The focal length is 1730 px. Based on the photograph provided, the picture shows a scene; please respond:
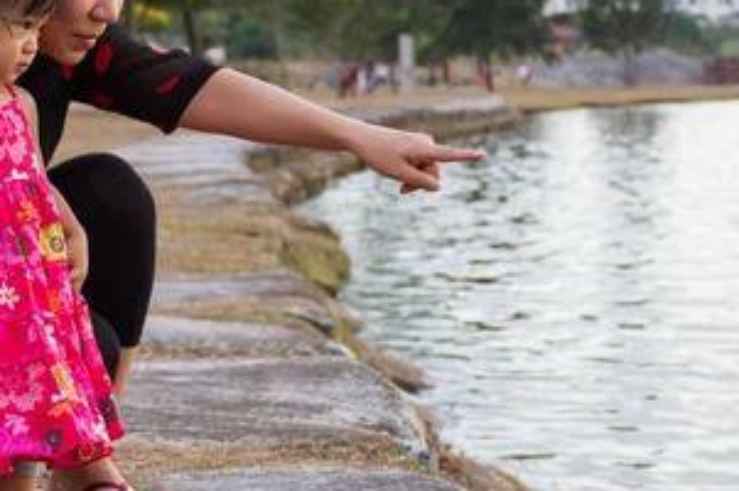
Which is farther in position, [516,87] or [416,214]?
[516,87]

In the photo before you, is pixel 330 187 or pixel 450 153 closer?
pixel 450 153

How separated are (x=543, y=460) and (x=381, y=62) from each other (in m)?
55.6

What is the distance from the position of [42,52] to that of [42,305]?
56 centimetres

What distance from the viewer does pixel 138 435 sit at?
4.08 metres

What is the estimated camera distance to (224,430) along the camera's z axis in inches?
167

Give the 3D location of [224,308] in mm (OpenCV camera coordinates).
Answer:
(-537, 233, 6407)

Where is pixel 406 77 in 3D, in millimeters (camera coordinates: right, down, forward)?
(1040, -4774, 49251)

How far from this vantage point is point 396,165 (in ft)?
9.81

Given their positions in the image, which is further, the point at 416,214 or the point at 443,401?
the point at 416,214

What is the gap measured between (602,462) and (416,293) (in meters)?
4.78

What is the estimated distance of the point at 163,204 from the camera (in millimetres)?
11039

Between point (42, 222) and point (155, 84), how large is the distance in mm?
596

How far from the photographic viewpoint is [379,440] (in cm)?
422

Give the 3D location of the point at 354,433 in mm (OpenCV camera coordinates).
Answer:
(-37, 463, 4277)

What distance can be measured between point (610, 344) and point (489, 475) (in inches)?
140

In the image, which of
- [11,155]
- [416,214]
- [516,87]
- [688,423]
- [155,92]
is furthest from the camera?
[516,87]

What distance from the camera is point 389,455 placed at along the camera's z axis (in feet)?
13.5

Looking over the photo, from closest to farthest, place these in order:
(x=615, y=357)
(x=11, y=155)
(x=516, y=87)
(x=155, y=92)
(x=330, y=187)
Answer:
(x=11, y=155) → (x=155, y=92) → (x=615, y=357) → (x=330, y=187) → (x=516, y=87)

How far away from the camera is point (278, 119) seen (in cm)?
314

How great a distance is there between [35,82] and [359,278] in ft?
28.3

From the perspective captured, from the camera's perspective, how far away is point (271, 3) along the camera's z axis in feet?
108

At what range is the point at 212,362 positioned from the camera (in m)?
5.29
